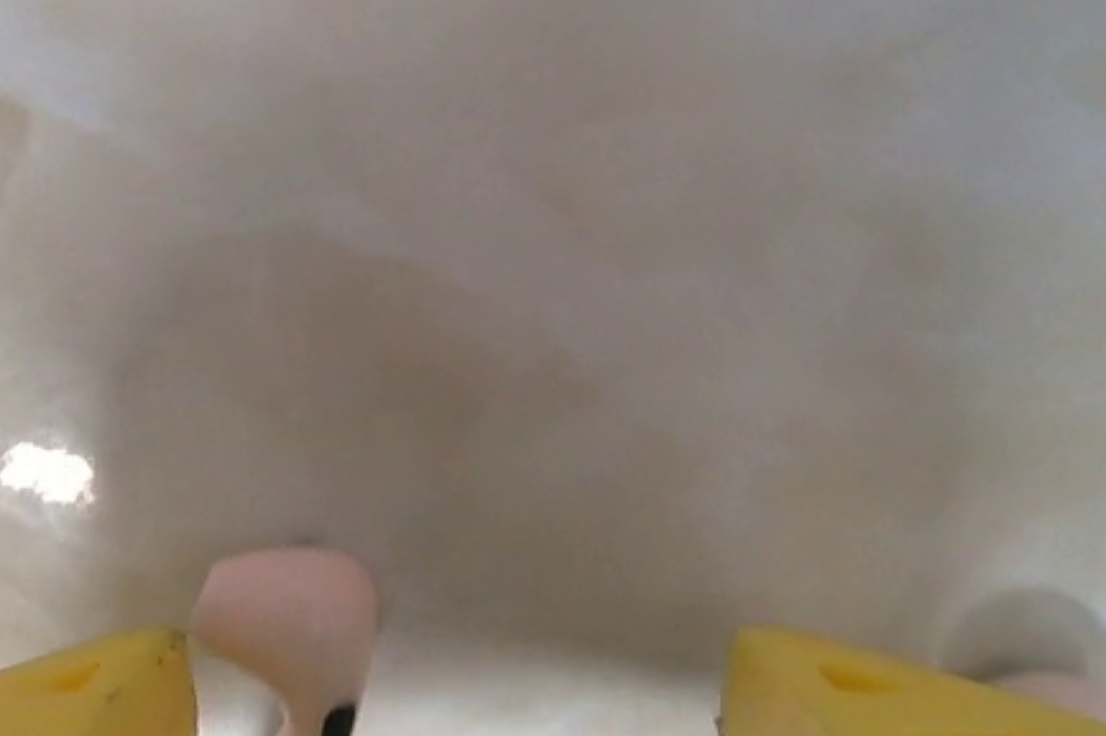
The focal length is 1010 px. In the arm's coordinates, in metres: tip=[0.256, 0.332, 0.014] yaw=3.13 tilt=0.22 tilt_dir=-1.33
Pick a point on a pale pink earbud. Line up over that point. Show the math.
Pale pink earbud: at (289, 612)
Spot straight below the gripper: (462, 639)
Offset right in the picture ≈ -0.016 m
Offset up in the picture ≈ 0.005 m
Picture right, in the arm's axes = (cos(yaw), sin(yaw)) = (cos(3.13), sin(3.13)) = (-1.000, 0.012)
Picture up, in the arm's axes = (-sin(yaw), cos(yaw)) = (-0.012, -1.000)
Move = offset right × picture right + offset up × picture up = -0.016 × (-1.000, 0.012) + 0.005 × (-0.012, -1.000) = (0.016, -0.005) m
Goal = tip + move = (0.256, 0.332) + (0.016, -0.005) = (0.272, 0.327) m
Length of the move = √(0.016² + (-0.005)²) = 0.017 m
Lined up before the move (within 0.02 m)? 0.017 < 0.02, so yes
